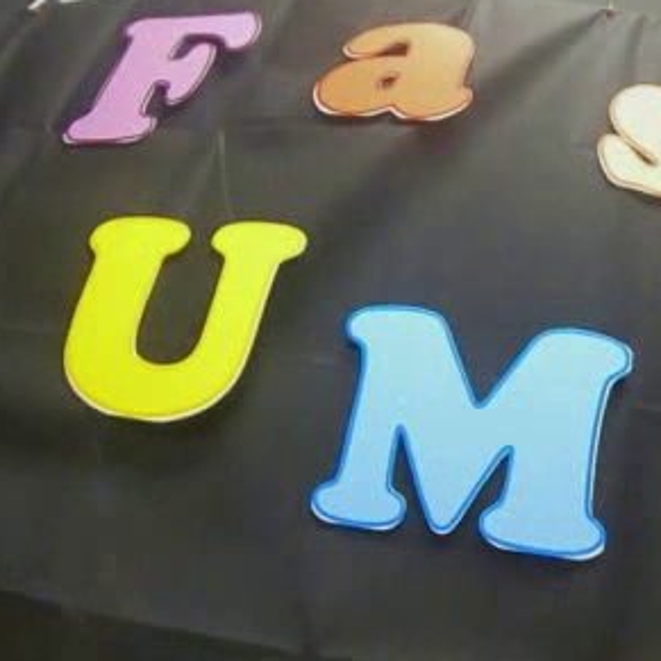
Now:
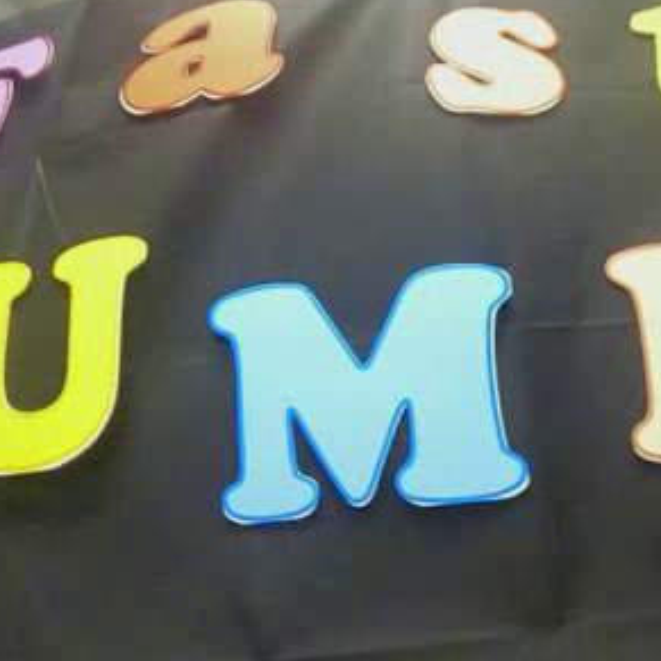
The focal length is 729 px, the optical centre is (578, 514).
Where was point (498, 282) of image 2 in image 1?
[620, 357]
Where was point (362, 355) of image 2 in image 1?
[479, 395]
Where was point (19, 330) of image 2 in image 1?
[164, 286]
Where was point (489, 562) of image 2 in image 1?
[545, 614]
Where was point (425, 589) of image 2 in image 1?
[479, 624]
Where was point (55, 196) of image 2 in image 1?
[230, 170]
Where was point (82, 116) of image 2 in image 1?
[273, 101]
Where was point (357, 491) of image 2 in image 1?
[441, 519]
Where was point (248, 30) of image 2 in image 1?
[445, 59]
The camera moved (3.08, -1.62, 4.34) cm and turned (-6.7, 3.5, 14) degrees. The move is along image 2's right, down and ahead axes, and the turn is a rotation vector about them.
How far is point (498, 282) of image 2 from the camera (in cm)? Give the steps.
In image 1: (620, 357)
Lens distortion: too large to triangulate
Depth ≈ 83.5 cm
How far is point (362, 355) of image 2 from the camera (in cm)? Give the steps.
In image 1: (479, 395)
Lens distortion: too large to triangulate
Depth ≈ 80.6 cm
